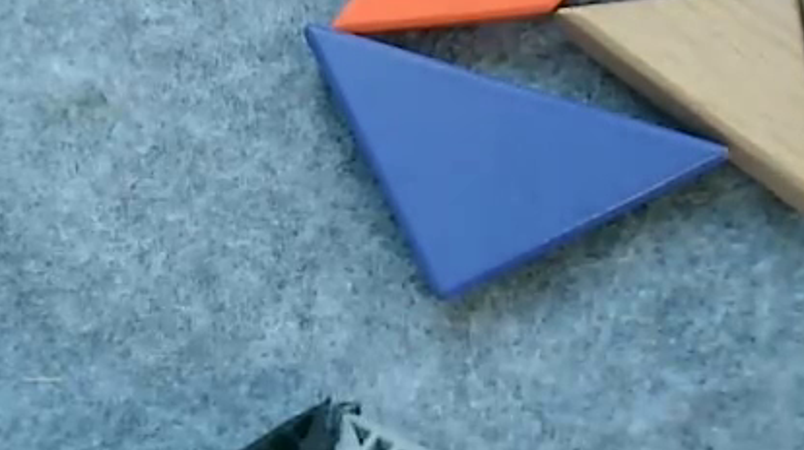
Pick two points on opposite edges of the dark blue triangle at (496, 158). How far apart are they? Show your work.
Real size ≈ 3.1 cm
Opposite edges: (456, 294), (518, 85)
Size in pixels = sqrt((518 - 456)^2 + (294 - 85)^2) = 218 px
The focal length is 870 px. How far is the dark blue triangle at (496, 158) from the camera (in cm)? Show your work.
Distance from the camera = focal length * real size / size in pixels = 870 * 3.1 / 218 = 12.4 cm
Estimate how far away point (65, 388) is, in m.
0.140
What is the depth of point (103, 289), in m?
0.141
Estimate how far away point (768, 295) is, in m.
0.129
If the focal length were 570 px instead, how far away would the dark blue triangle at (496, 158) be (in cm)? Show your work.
Distance from the camera = focal length * real size / size in pixels = 570 * 3.1 / 218 = 8.1 cm
